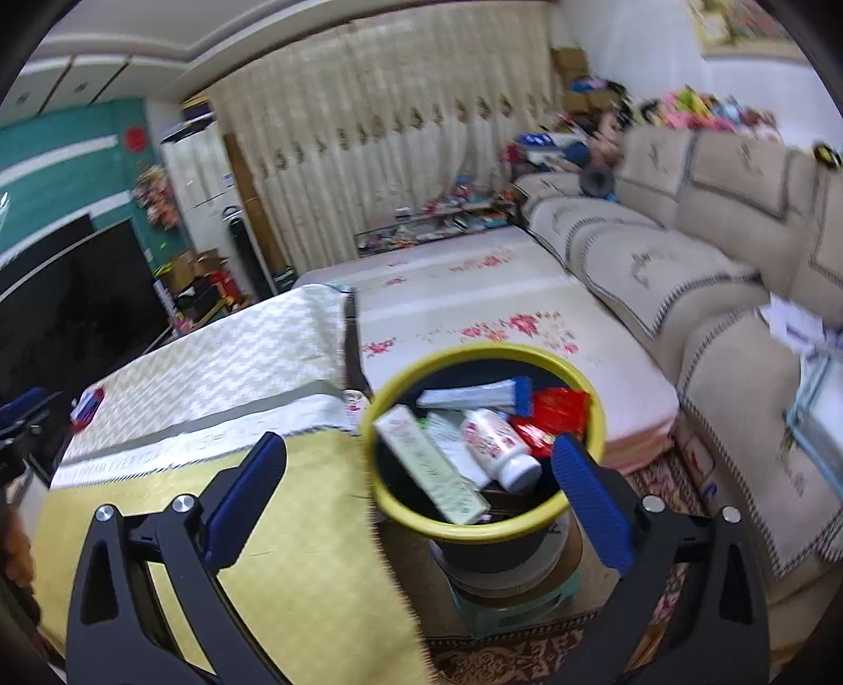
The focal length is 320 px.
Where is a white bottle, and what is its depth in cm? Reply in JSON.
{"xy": [493, 443], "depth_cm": 28.7}
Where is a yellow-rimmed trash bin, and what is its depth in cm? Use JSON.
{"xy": [490, 358], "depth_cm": 37.2}
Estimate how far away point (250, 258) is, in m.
2.22
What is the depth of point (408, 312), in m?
1.54
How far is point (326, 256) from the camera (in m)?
2.83
